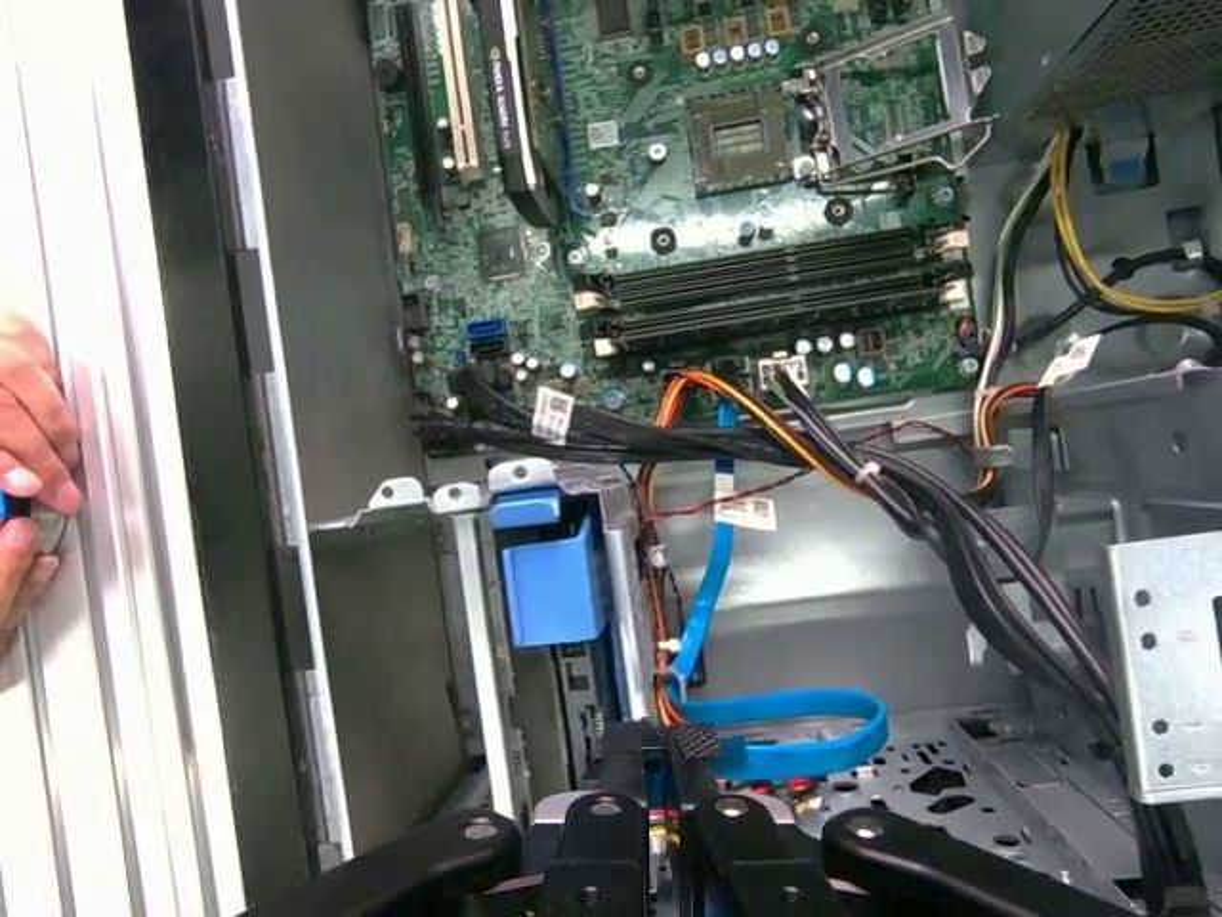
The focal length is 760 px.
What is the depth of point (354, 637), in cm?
25.7
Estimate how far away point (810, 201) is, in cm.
32.4
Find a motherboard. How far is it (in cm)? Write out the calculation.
Pixel: (642, 190)
Opposite edges: (392, 209), (967, 209)
Apparent span = 967 - 392 = 575 px
True span ≈ 25.2 cm
Distance = focal length · true span / apparent span = 760 · 25.2 / 575 = 33.3 cm
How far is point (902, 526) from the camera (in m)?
0.269
